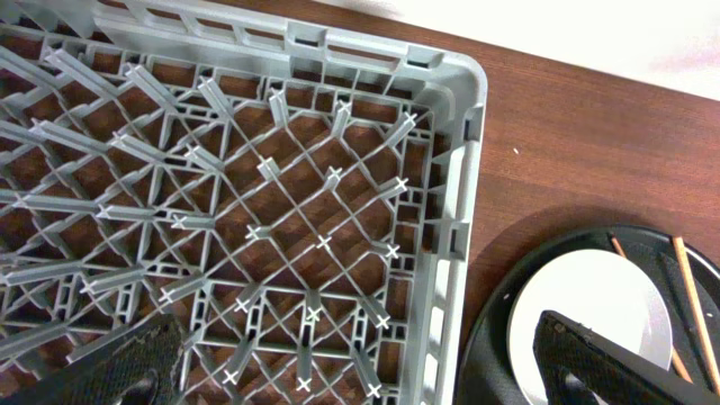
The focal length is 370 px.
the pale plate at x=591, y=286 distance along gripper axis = 24 cm
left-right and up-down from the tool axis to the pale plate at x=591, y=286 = 25 cm to the right; 18 cm down
